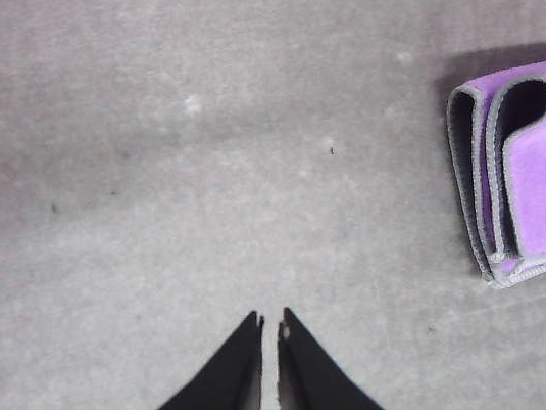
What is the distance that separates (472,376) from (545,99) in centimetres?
16.9

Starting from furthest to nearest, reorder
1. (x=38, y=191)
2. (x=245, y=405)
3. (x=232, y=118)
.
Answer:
1. (x=232, y=118)
2. (x=38, y=191)
3. (x=245, y=405)

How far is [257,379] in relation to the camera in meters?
0.099

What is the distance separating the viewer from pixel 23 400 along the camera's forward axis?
0.741 ft

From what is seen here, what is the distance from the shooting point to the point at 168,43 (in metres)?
0.244

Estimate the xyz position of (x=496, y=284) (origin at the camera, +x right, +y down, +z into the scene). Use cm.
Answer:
(13.8, 4.9, 28.8)

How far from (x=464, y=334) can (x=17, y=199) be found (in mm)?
262

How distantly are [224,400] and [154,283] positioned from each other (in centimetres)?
16.9

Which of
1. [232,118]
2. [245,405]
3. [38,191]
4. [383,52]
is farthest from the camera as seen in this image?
[383,52]

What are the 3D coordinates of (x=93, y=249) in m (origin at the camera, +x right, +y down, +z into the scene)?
(-0.091, 0.023, 0.234)

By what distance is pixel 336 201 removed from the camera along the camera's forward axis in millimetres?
266

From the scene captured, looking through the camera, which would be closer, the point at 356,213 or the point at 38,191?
the point at 38,191

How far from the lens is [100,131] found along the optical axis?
236mm

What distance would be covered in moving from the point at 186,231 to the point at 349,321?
0.107m

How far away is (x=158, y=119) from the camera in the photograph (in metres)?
0.243

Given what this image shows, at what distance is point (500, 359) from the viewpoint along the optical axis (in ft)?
0.956

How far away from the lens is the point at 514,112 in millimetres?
260

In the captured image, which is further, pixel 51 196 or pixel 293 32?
pixel 293 32

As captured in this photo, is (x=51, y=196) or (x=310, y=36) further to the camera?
(x=310, y=36)

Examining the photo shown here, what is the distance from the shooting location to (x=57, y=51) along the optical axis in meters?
0.231

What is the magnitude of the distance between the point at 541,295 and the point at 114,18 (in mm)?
301

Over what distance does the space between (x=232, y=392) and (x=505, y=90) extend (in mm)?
234

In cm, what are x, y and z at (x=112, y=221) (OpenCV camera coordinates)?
(-8.2, 0.8, 23.7)
